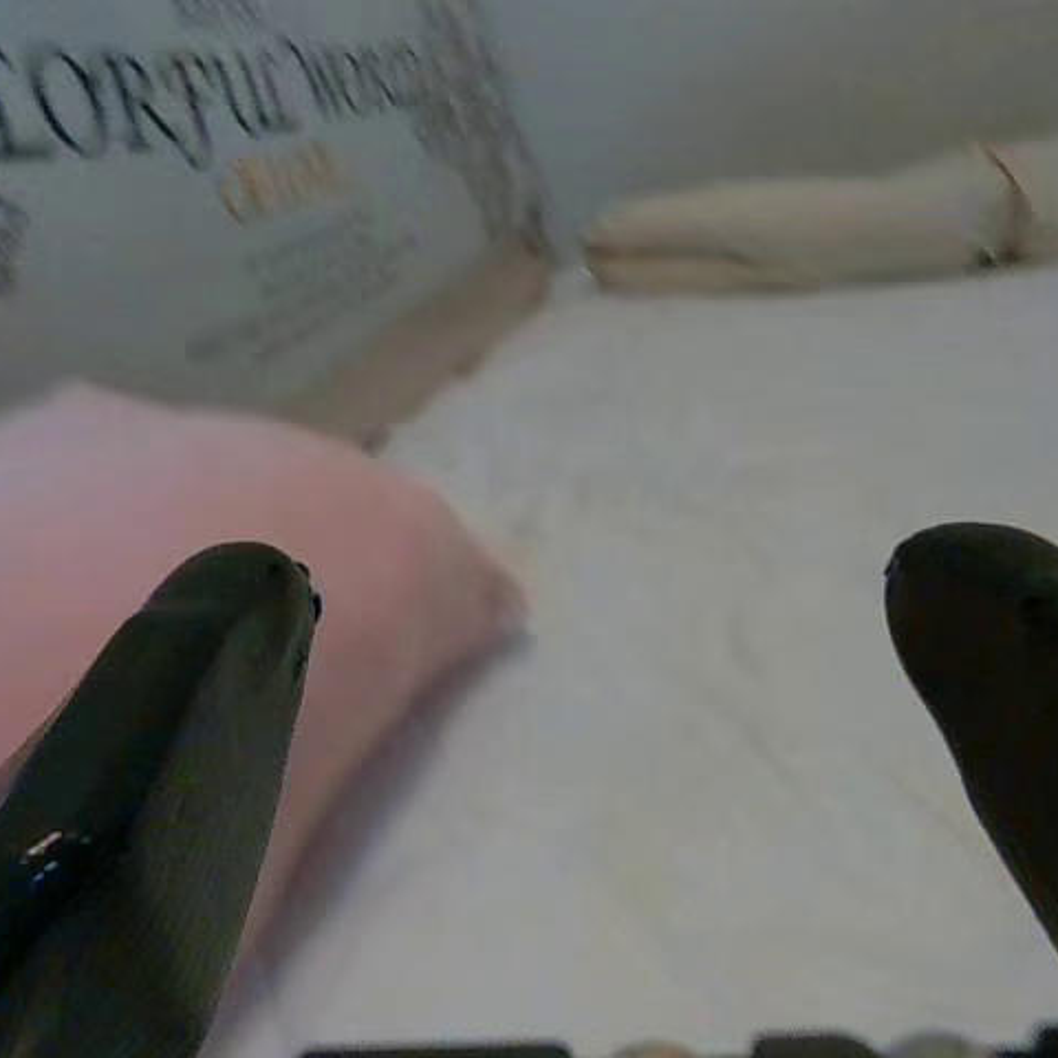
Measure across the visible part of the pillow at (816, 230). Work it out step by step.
Physical size ~ 50.1 cm
Edges: (589, 262), (1010, 204)
Size in pixels = sqrt((1010 - 589)**2 + (262 - 204)**2) = 425 px
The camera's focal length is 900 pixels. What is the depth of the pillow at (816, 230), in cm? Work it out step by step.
Distance = focal length * physical size / size in pixels = 900 * 50.1 / 425 = 106.1 cm
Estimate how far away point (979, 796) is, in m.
0.091
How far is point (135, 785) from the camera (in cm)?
6.0
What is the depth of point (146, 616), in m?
0.080
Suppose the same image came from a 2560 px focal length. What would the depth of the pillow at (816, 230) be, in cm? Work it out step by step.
Distance = focal length * physical size / size in pixels = 2560 * 50.1 / 425 = 301.8 cm
